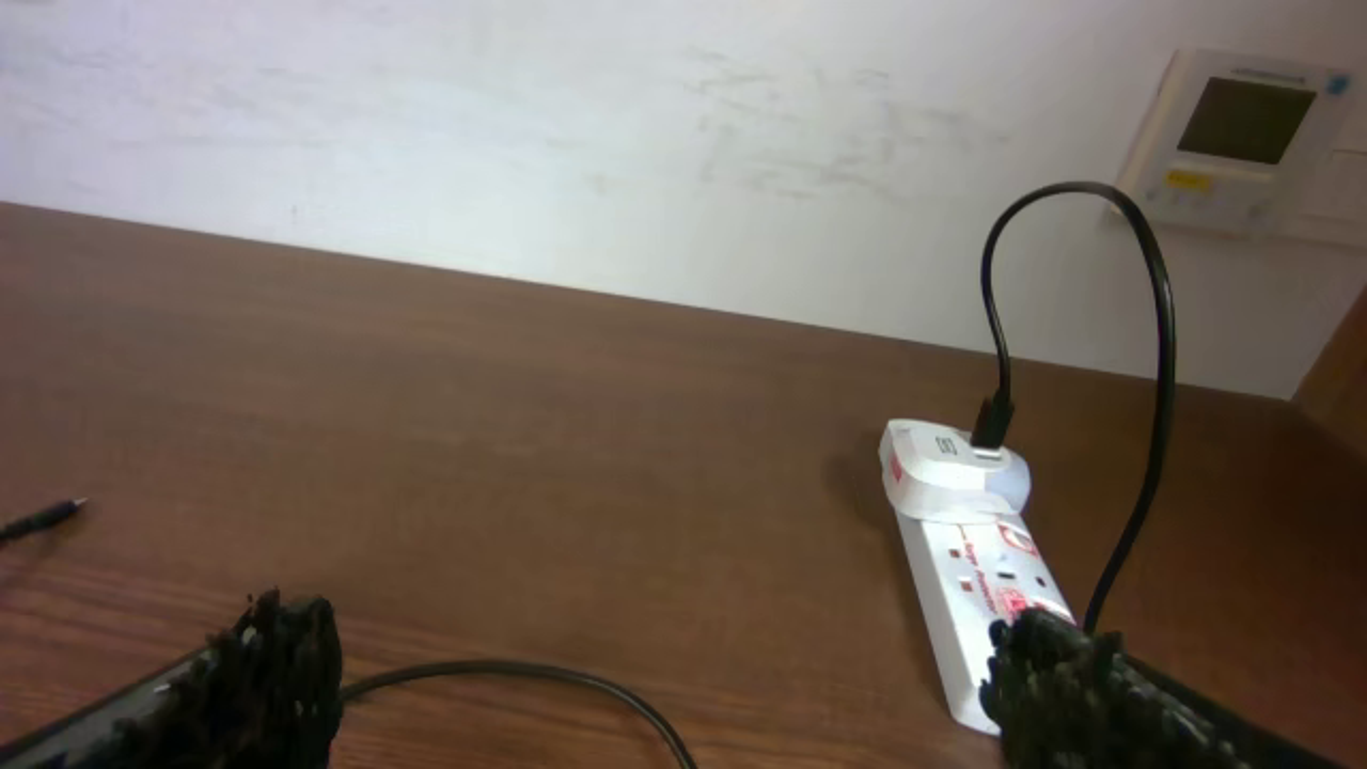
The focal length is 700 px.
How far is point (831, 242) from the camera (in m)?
0.59
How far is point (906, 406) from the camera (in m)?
0.52
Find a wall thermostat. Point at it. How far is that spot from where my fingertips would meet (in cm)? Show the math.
Where the fingertips would meet: at (676, 636), depth ≈ 9.5 cm
Wall thermostat: at (1250, 129), depth ≈ 51.7 cm
Forward = object depth − fingertip depth = 51.7 − 9.5 = 42.2 cm
Right of the fingertips ≈ 43.2 cm
Down from the fingertips ≈ -22.5 cm
Straight-line distance = √(forward² + right² + down²) = √(42.2² + 43.2² + (-22.5)²) = 64.4 cm
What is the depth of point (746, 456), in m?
0.44
